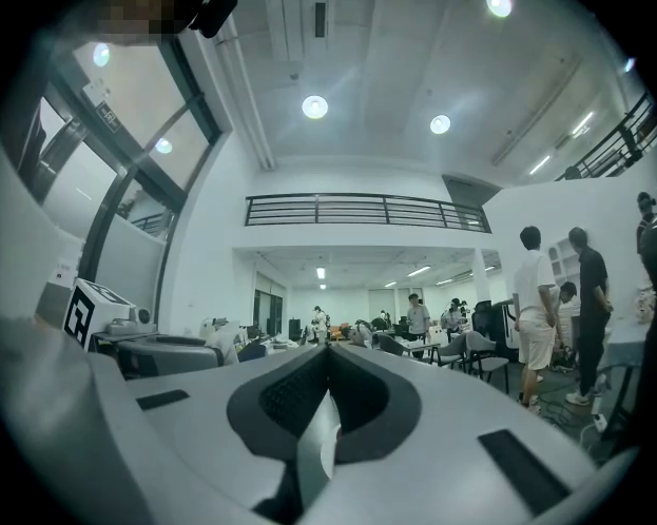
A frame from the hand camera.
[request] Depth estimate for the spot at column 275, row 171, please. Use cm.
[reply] about 406.6cm
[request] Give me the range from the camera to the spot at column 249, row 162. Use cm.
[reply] about 347.8cm
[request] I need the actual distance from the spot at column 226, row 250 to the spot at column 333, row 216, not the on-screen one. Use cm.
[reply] about 239.7cm
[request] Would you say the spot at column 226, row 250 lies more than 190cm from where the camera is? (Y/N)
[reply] Y
